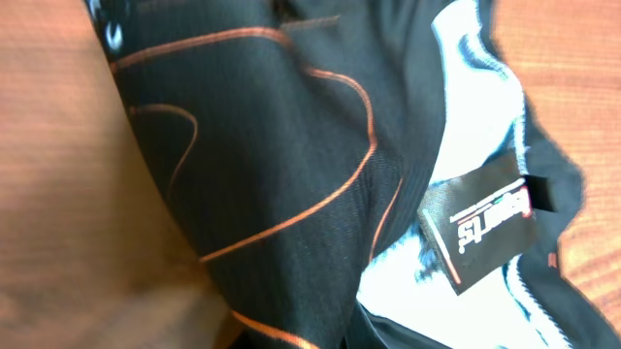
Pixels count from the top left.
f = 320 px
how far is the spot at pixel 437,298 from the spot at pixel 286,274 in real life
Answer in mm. Roughly 86 millimeters in a straight line.
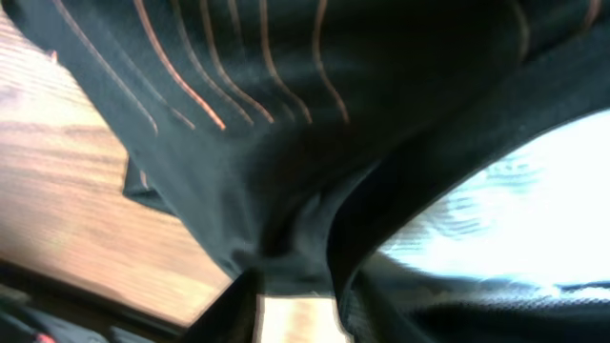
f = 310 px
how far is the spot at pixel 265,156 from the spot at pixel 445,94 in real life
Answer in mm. Roughly 68 millimeters in a straight line.
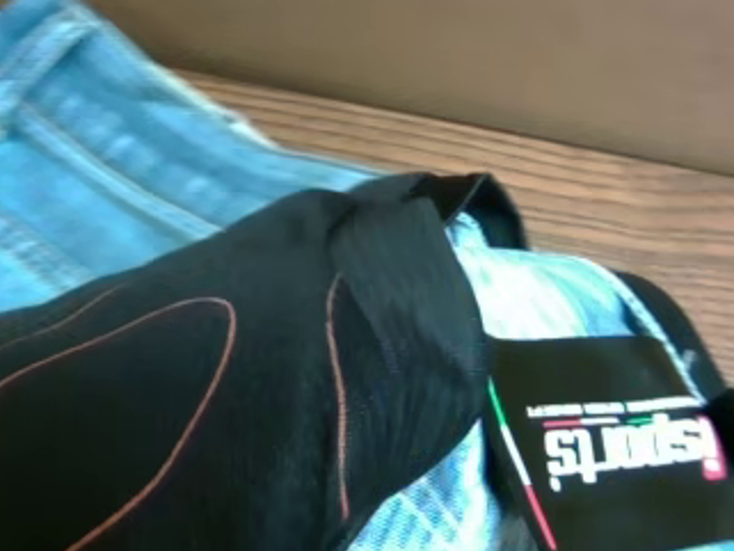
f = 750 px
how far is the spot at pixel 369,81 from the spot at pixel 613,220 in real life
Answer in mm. Roughly 122 millimeters in a straight line.
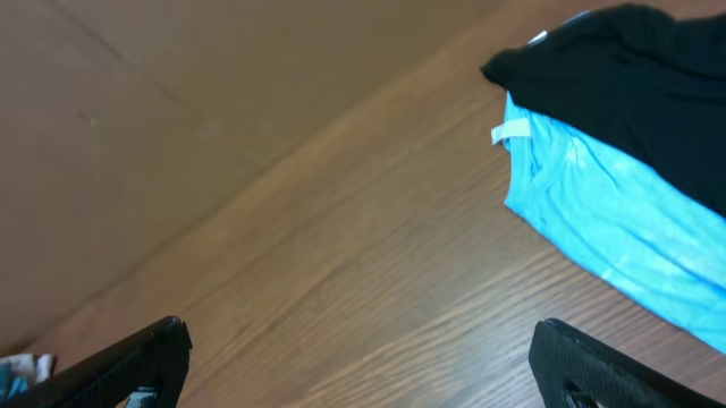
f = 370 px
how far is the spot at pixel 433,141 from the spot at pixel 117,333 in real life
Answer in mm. Roughly 617 millimeters in a straight line.
